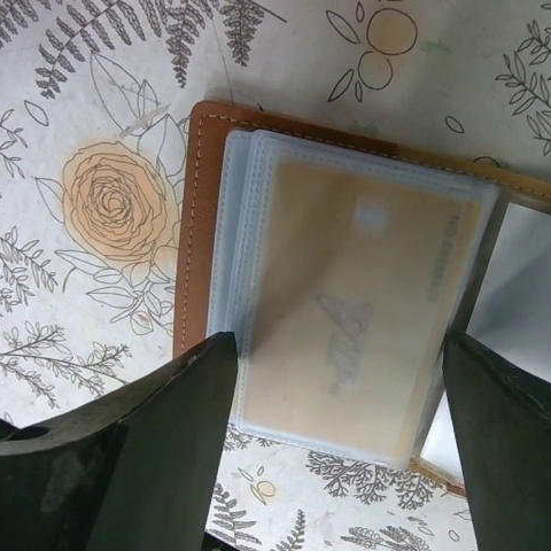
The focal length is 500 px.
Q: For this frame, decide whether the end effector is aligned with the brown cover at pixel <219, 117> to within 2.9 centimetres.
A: No.
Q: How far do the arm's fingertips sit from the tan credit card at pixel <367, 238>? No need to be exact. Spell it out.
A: Three centimetres.
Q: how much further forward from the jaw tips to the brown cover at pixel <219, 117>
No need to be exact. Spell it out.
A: Four centimetres.
